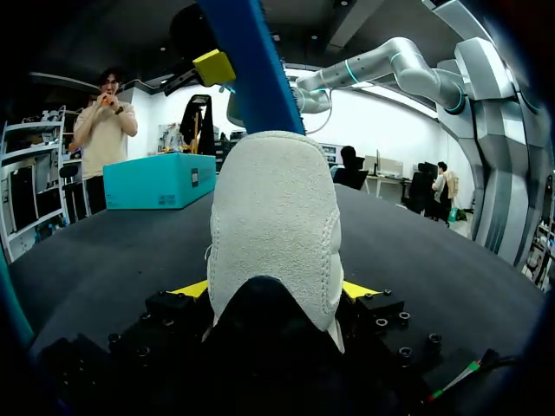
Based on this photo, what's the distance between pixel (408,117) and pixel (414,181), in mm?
1919 millimeters
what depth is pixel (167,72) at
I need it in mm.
2199 millimeters
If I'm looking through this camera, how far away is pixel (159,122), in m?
2.820 meters
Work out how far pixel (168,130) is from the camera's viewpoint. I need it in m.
2.858 meters
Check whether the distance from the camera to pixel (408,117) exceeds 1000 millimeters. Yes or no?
yes
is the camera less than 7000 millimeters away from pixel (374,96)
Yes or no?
yes
